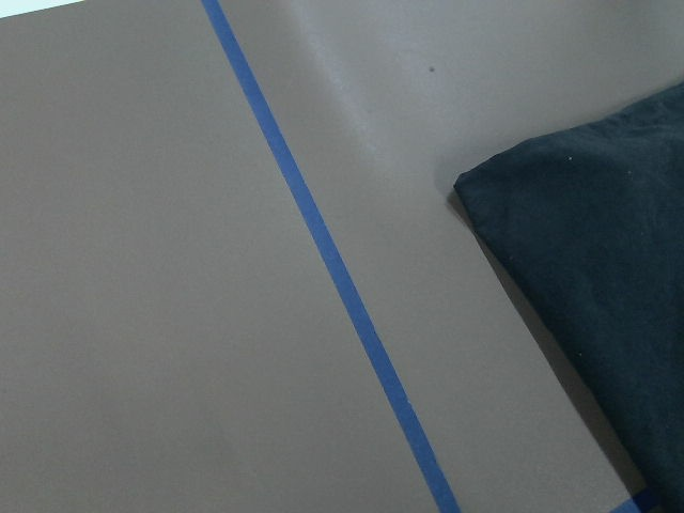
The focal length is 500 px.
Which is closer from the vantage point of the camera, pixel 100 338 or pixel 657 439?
pixel 100 338

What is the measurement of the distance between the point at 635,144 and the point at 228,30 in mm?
275

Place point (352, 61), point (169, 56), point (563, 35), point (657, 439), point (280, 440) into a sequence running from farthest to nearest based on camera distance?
1. point (563, 35)
2. point (352, 61)
3. point (169, 56)
4. point (657, 439)
5. point (280, 440)

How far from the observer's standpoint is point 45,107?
0.279 metres

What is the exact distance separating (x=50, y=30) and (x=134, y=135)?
0.088m

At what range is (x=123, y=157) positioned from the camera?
0.910 feet

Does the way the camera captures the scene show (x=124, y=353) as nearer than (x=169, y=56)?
Yes

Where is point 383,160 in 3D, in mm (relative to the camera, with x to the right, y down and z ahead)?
(25, -60, 305)

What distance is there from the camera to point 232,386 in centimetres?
24.8

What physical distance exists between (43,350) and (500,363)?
9.22 inches

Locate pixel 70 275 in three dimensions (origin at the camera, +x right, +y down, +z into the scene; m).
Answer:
(-0.138, 0.008, 0.252)

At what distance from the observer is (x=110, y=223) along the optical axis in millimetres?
264

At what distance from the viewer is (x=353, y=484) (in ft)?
0.793

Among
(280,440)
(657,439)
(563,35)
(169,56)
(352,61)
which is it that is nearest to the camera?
(280,440)

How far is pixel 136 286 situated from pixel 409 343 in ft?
0.481

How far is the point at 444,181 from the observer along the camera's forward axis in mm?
307

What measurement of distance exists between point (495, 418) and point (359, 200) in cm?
14.2

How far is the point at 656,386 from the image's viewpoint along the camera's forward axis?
10.90 inches

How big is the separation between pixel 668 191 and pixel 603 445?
17.0cm

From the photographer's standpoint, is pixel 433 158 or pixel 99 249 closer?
pixel 99 249

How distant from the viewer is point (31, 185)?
0.264 meters

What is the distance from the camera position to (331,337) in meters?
0.264

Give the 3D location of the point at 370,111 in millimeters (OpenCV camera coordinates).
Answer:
(18, -94, 315)
